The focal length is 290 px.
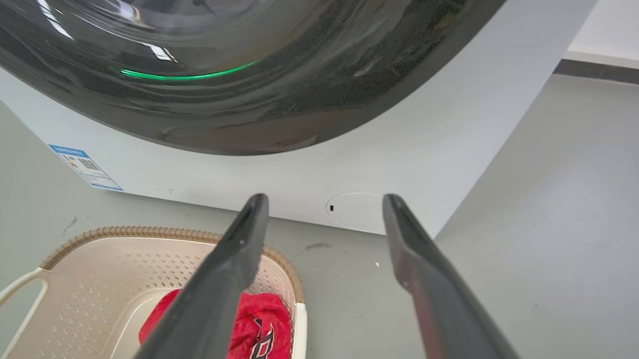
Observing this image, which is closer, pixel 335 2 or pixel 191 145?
pixel 335 2

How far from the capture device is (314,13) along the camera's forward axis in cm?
20.0

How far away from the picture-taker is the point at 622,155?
59.0 cm

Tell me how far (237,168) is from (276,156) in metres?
0.072

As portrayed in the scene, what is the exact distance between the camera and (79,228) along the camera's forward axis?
0.528 meters

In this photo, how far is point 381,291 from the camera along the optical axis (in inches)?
17.05

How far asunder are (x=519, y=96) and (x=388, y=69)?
0.128 metres

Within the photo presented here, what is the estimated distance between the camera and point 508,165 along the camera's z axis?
0.585m

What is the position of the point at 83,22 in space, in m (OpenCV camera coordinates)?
(-0.217, -0.145, 0.263)

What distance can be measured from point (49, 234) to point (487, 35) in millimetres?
724

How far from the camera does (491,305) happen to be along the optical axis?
41.3 cm

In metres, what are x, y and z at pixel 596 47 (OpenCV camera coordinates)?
(0.701, -0.333, 0.712)

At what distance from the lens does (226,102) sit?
0.266 metres

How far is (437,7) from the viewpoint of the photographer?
16.4 cm

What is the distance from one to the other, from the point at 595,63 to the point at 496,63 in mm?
815

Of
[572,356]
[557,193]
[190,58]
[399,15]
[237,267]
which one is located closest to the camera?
[237,267]

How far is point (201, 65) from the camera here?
0.262m

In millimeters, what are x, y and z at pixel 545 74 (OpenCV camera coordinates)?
(172, -81, 220)

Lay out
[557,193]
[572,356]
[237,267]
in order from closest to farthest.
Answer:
[237,267], [572,356], [557,193]

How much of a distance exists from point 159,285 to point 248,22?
381mm

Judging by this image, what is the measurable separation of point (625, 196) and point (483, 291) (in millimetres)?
373

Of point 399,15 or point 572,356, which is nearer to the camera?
point 399,15
